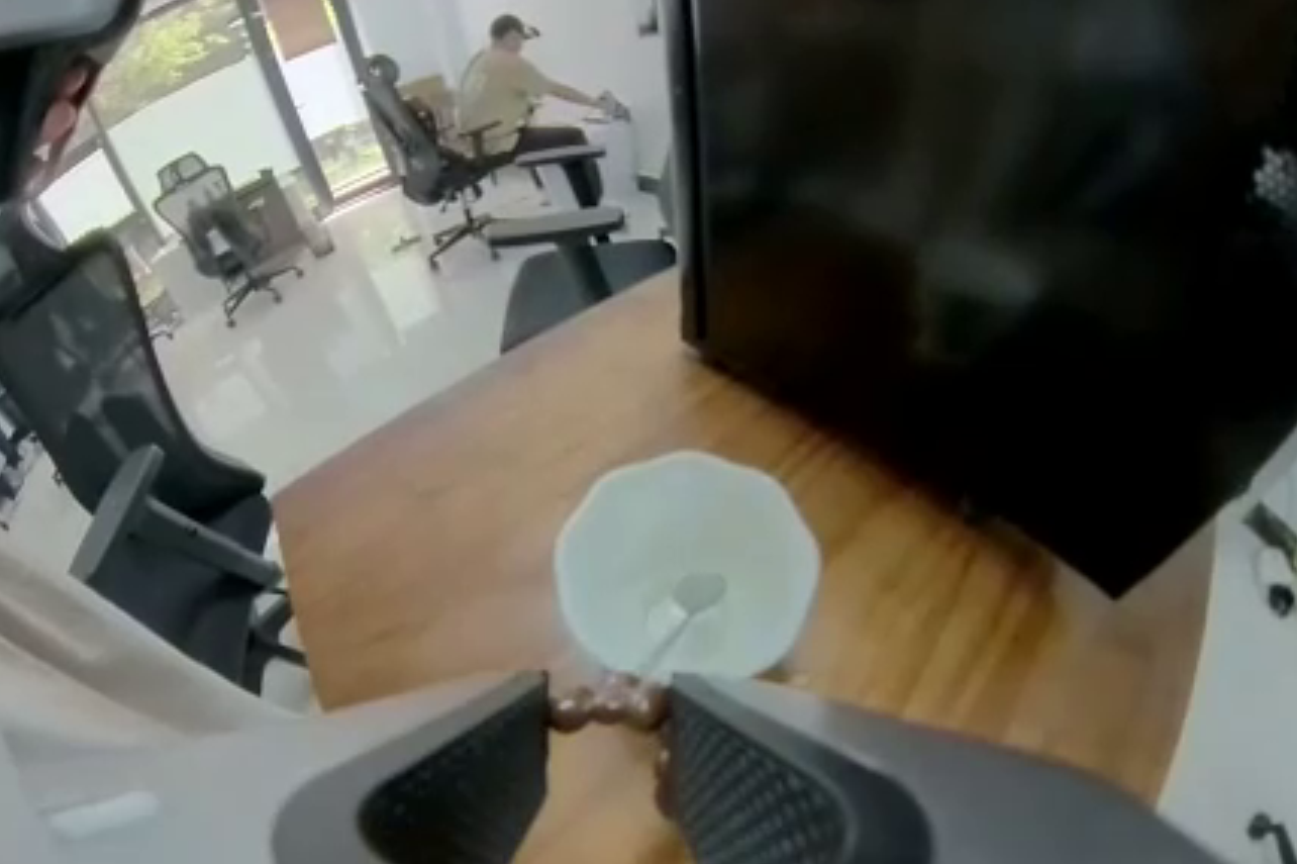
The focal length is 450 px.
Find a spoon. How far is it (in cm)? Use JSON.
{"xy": [698, 592], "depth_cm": 19.7}
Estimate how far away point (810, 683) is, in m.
0.210
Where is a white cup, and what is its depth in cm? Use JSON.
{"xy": [780, 516], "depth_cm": 18.4}
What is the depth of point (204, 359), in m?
2.637
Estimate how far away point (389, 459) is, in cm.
36.8
